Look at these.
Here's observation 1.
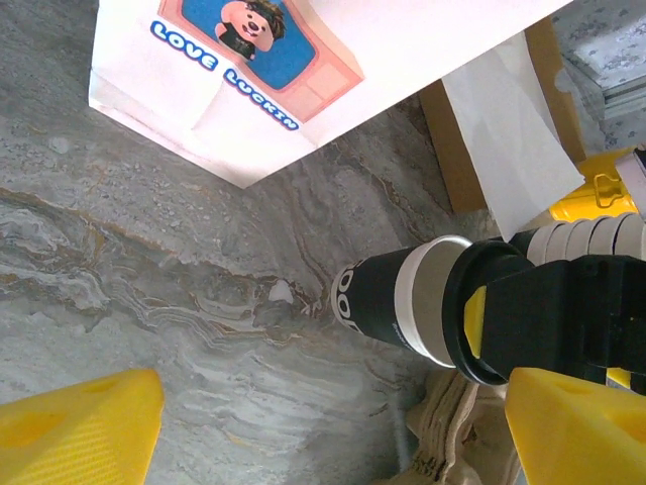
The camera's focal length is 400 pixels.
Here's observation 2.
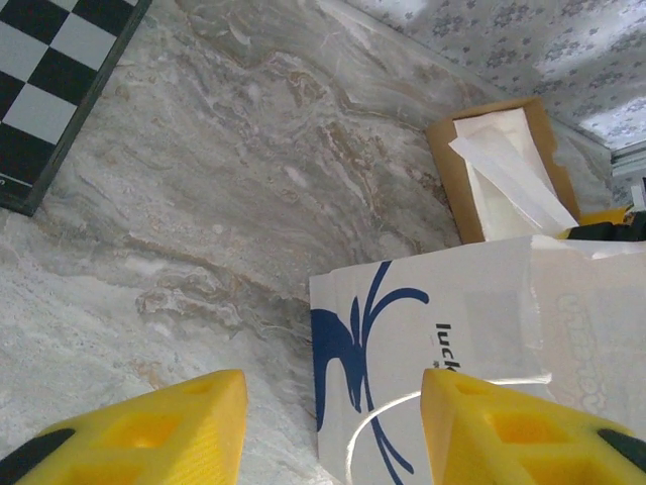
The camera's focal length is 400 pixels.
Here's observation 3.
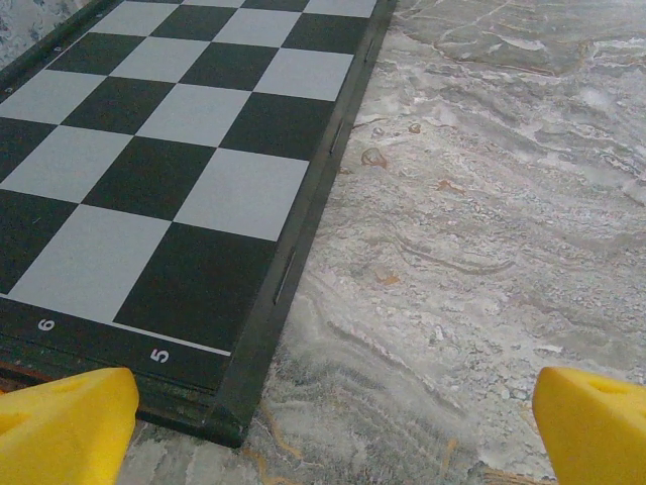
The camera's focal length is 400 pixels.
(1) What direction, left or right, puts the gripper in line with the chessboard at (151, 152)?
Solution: left
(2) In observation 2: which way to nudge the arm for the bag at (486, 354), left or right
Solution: right
